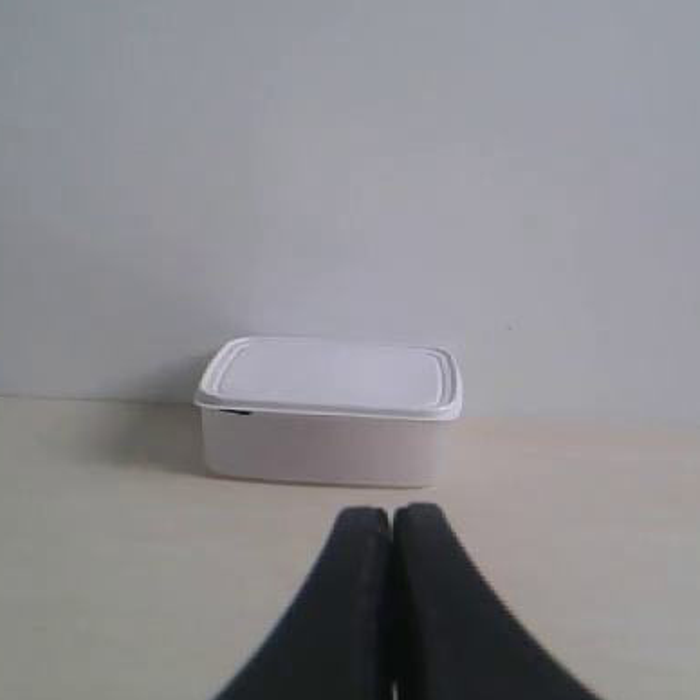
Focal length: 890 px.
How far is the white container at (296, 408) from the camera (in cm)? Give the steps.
Actual size ≈ 17.6 cm
Edges: (195, 403), (452, 419)
Apparent size = sqrt((452 - 195)^2 + (419 - 403)^2) = 257 px
Distance from the camera = focal length * actual size / apparent size = 890 * 17.6 / 257 = 60.9 cm
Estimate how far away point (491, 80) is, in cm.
65.2
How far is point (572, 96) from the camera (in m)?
0.655
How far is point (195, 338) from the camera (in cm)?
73.4
